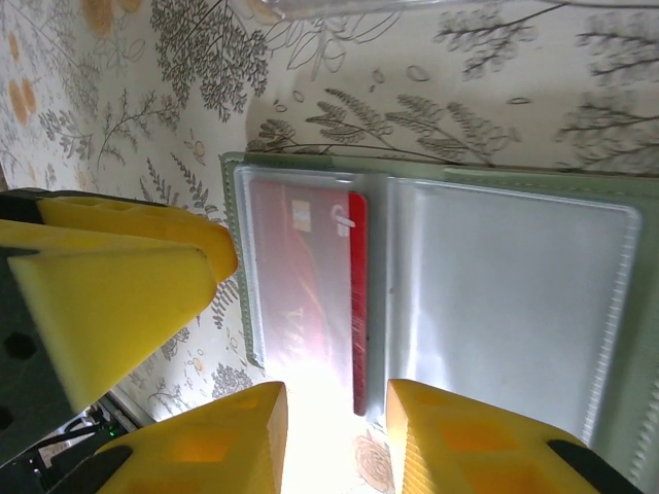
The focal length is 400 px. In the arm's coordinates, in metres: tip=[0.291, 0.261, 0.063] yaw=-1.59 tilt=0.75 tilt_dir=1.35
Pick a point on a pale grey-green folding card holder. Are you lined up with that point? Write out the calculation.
Pale grey-green folding card holder: pixel (504, 300)
Going straight down, the gripper lands at: (431, 328)
Offset right in the image ≈ 0.020 m
Offset up in the image ≈ 0.014 m
Image right, in the arm's axes = (cos(yaw), sin(yaw)) = (cos(-1.59), sin(-1.59)) = (-0.019, -1.000)
Image up, in the arm's axes = (-sin(yaw), cos(yaw)) = (1.000, -0.019)
Move = offset right × image right + offset up × image up = 0.020 × (-0.019, -1.000) + 0.014 × (1.000, -0.019) = (0.014, -0.020) m
Target = tip + move = (0.291, 0.261) + (0.014, -0.020) = (0.305, 0.241) m
Distance to move = √(0.014² + (-0.020)²) = 0.024 m
Lined up (within 0.02 m)? 0.024 ≥ 0.02, so no
